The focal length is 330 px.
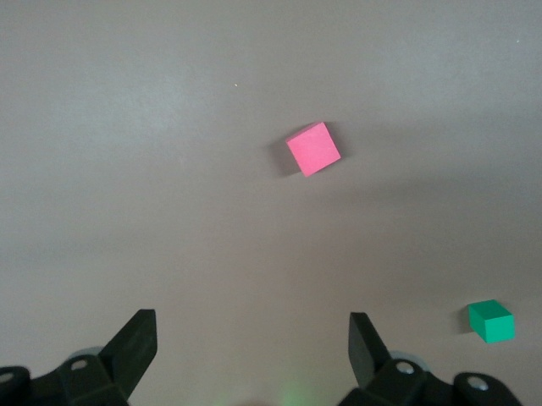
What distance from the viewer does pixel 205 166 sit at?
54.1cm

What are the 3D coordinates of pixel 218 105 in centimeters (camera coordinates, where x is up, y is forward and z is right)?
(16.0, 51.6, -8.6)

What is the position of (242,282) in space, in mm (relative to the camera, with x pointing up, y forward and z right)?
(-139, 596, -56)

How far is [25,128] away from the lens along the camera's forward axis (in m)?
0.524

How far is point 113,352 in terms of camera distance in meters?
0.115

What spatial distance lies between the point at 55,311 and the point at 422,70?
0.766m

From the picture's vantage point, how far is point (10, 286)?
0.596m

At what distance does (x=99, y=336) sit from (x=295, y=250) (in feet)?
1.352

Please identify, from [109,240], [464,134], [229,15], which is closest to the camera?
[229,15]

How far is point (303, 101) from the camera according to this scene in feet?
1.689

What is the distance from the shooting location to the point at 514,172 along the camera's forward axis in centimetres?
54.5

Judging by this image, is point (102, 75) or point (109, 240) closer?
point (102, 75)

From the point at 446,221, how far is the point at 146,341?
1.824ft

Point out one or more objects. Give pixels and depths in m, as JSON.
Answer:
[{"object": "red cube", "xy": [314, 147], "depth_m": 0.476}, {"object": "green cube", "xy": [490, 320], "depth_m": 0.563}]

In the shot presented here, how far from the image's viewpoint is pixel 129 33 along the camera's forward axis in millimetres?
489

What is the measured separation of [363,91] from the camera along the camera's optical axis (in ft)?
1.677

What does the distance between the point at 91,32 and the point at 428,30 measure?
1.661 feet

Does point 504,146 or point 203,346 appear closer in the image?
point 504,146
